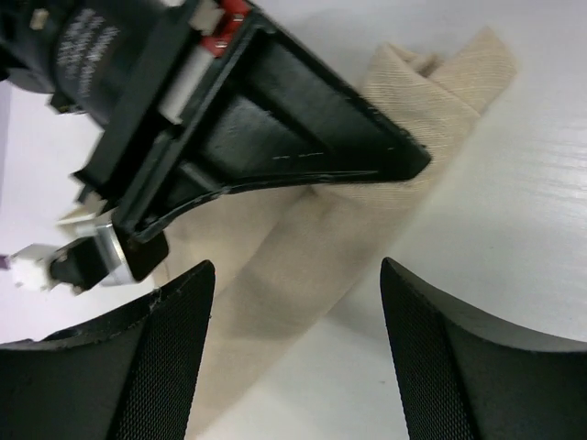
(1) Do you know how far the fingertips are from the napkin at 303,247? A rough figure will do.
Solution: 0.03 metres
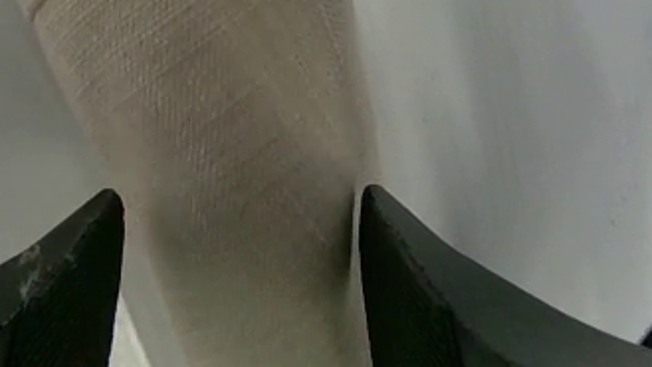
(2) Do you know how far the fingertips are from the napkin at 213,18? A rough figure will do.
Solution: 0.04 metres
